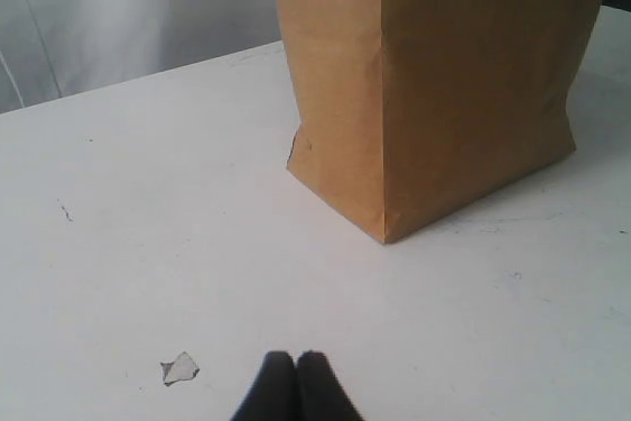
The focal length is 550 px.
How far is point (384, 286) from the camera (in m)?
0.365
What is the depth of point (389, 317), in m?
0.342
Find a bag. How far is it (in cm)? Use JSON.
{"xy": [436, 101], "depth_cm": 35.2}
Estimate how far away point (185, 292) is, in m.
0.375
